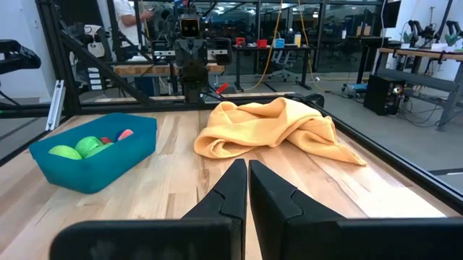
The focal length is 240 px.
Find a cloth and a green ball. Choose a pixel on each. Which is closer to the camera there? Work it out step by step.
Cloth: pixel (247, 126), depth ≈ 54.2 cm
Green ball: pixel (68, 151), depth ≈ 38.7 cm
Compare the depths: 38.7 < 54.2
Closer: green ball
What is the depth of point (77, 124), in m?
0.630
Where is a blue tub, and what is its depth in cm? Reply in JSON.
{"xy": [84, 175], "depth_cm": 34.4}
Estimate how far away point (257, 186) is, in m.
0.085
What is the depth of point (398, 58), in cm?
351.7
